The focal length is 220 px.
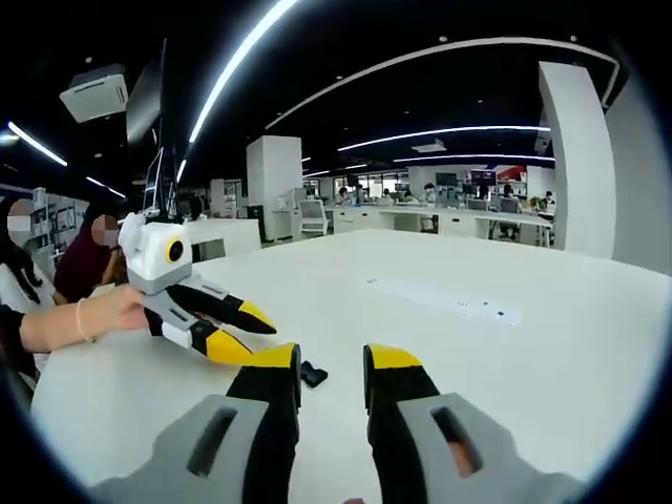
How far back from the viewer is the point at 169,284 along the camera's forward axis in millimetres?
195

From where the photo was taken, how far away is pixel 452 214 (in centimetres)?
199.9

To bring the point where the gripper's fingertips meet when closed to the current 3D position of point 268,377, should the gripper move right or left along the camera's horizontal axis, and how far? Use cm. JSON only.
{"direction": "left", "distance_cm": 3.8}

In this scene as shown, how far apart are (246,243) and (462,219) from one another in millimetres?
2159

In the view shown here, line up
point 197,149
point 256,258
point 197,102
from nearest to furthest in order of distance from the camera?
1. point 256,258
2. point 197,102
3. point 197,149

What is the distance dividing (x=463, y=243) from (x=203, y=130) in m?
5.080

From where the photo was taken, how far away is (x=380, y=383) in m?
0.074

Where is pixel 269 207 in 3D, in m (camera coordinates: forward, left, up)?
(4.713, 1.450, 0.981)

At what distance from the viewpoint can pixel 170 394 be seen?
0.129 m

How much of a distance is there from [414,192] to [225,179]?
464.7 centimetres

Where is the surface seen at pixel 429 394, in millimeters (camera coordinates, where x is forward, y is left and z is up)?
(62, -34, -52)

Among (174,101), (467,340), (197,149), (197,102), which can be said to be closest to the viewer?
(467,340)

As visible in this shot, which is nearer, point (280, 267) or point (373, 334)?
point (373, 334)

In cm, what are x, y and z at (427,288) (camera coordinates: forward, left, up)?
(34.6, -15.6, -6.2)

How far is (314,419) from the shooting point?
128mm

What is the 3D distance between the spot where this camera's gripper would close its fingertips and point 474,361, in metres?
0.137

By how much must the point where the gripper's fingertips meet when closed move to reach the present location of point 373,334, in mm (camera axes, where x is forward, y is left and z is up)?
(108, -32, -38)

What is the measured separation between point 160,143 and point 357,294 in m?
1.035

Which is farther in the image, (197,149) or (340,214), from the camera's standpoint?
(197,149)

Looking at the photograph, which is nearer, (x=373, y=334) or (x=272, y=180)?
(x=373, y=334)

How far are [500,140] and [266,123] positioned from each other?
5.200m

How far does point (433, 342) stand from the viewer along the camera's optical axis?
205 mm

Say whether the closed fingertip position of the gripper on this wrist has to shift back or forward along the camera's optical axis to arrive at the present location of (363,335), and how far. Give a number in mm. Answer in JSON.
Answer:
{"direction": "forward", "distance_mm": 108}

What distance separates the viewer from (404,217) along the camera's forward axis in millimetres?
3078

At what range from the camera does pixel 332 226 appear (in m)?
3.535

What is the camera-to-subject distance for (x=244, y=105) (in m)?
3.043

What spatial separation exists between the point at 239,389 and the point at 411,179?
525.0 cm
